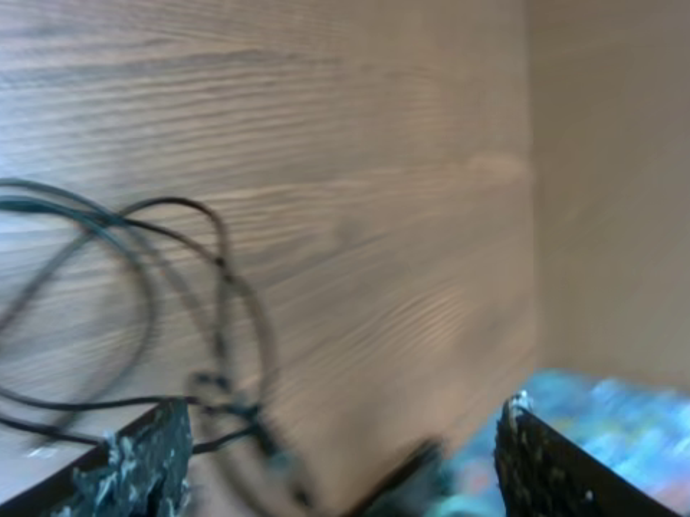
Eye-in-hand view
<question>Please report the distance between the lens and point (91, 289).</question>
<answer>12.6 inches</answer>
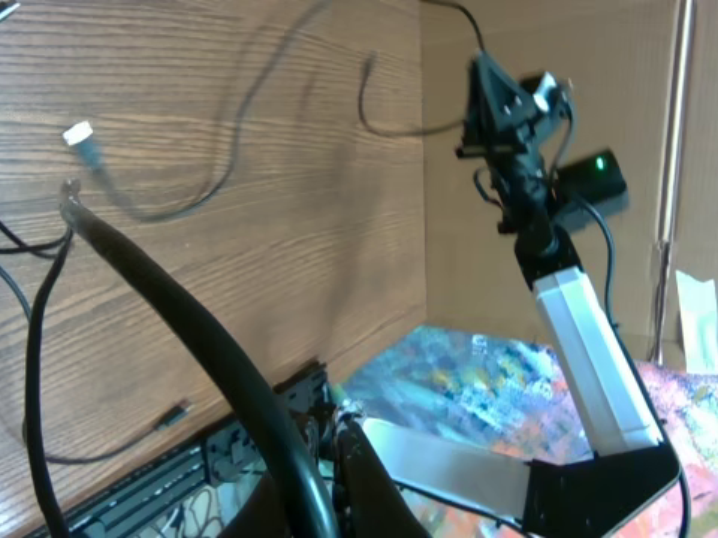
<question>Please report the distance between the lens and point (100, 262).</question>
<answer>18.1 inches</answer>
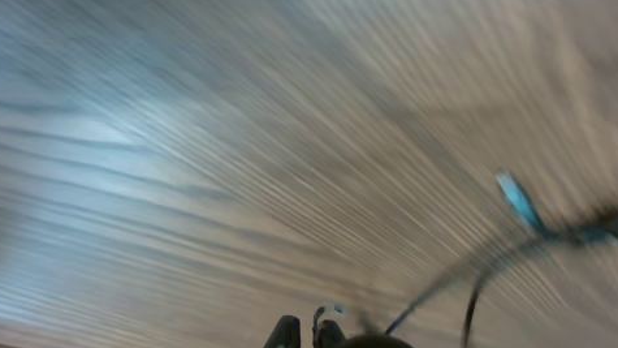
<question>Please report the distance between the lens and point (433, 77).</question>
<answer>7.5 inches</answer>
